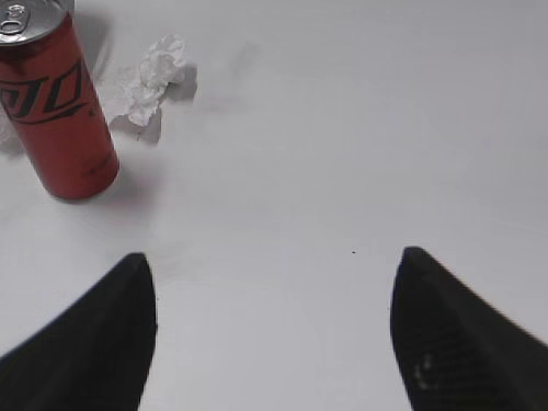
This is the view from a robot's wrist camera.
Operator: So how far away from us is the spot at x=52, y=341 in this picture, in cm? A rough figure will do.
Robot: 8 cm
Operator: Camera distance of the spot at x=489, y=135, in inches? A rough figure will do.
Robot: 17 in
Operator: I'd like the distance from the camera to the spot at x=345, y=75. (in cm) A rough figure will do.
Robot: 47 cm
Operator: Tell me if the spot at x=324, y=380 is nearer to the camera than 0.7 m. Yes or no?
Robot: Yes
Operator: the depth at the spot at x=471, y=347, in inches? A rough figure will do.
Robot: 3 in
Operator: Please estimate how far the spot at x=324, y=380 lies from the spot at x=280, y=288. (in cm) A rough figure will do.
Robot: 6 cm
